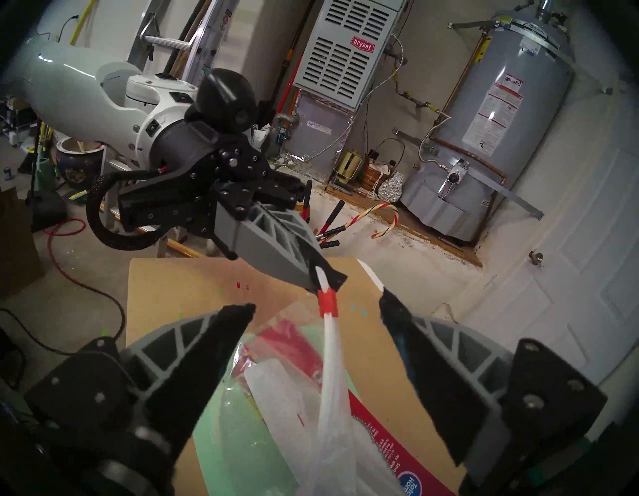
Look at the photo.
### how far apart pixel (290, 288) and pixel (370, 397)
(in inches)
8.8 in.

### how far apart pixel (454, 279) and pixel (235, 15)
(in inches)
78.2 in.

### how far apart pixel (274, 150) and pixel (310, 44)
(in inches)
25.4 in.

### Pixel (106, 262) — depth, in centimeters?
115.9 cm.

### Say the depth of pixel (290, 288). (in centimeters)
44.9 cm.

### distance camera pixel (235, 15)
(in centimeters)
95.6 cm.

